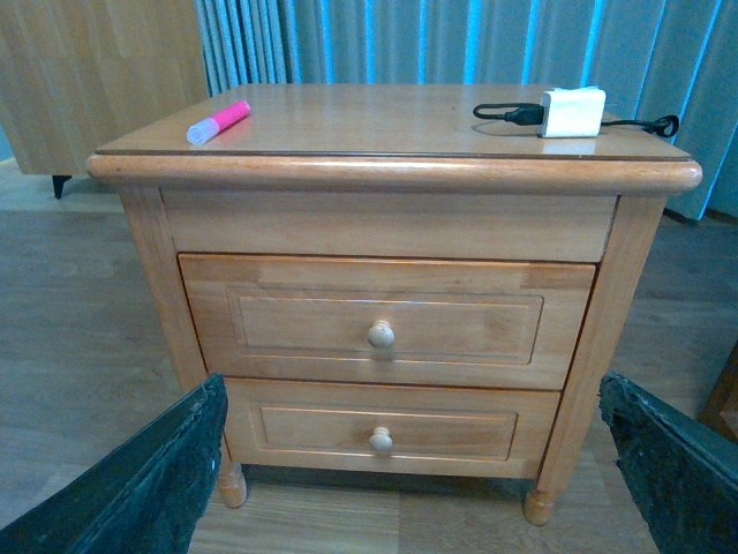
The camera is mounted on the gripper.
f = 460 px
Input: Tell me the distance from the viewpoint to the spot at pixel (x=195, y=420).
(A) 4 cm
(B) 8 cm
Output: B
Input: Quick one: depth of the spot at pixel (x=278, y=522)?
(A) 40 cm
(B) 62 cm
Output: B
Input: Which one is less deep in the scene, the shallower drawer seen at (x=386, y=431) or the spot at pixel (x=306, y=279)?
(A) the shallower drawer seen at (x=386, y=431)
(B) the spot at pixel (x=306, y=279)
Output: B
